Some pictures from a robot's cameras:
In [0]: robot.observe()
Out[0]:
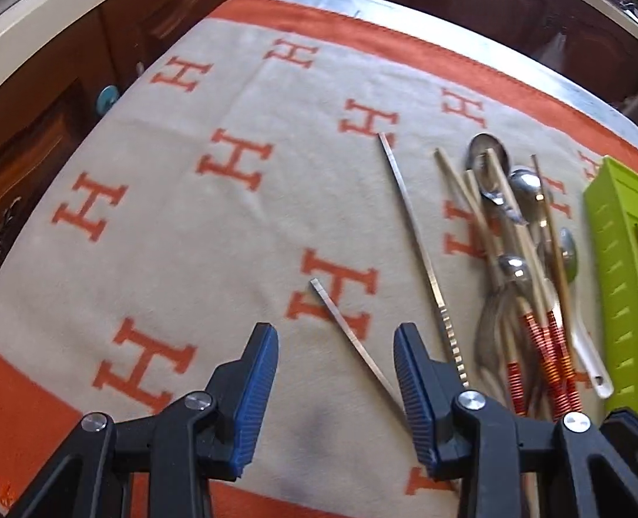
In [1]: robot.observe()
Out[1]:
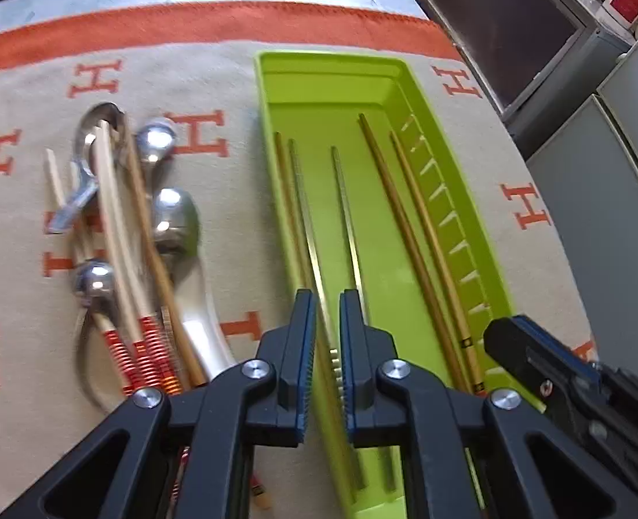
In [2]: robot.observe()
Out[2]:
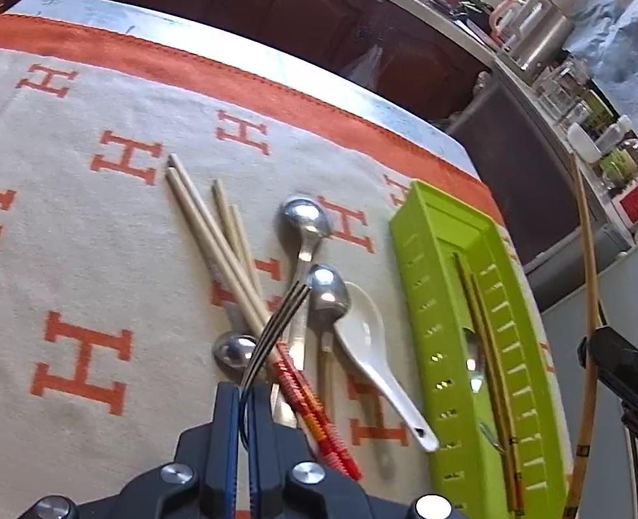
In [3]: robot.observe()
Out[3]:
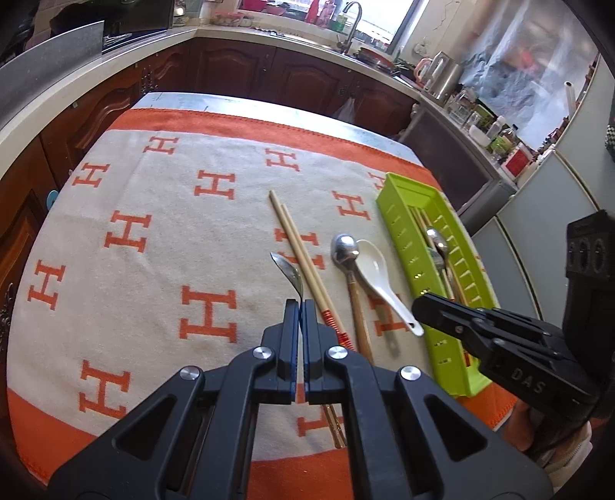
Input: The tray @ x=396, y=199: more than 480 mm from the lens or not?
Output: nope
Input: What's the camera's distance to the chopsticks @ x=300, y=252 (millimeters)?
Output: 233 mm
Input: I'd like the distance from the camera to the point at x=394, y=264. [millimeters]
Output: 274 mm
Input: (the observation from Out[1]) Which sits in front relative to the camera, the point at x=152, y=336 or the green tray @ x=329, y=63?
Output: the point at x=152, y=336
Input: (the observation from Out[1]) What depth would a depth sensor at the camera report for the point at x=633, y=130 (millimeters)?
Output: 390 mm
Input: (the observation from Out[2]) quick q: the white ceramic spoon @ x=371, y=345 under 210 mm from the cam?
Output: nope
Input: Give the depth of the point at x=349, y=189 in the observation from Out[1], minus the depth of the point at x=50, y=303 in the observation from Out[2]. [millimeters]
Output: 68 mm
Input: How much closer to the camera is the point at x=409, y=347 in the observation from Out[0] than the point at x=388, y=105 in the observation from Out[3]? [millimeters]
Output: 874 mm
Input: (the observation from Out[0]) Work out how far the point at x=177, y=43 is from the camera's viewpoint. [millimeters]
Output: 300 mm
